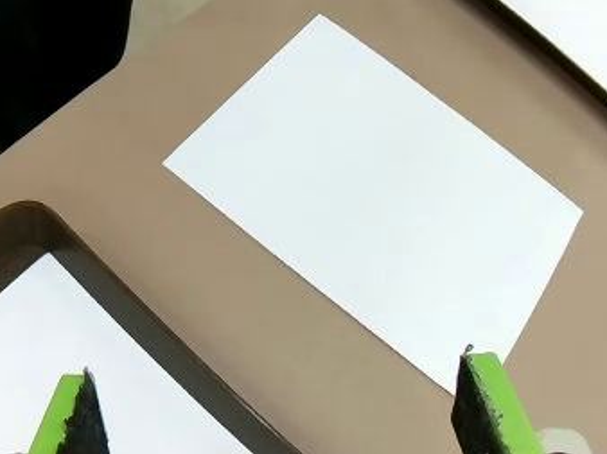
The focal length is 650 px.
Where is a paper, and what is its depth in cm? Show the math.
Pixel: (365, 185)
Edges: (243, 86), (530, 313)
Size in pixels = sqrt((530 - 243)^2 + (313 - 86)^2) = 366 px
Actual size: about 29.6 cm
Distance = focal length * actual size / size in pixels = 650 * 29.6 / 366 = 52.6 cm
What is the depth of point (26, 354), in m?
0.40
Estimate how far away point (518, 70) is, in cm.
58.2
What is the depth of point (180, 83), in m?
0.52
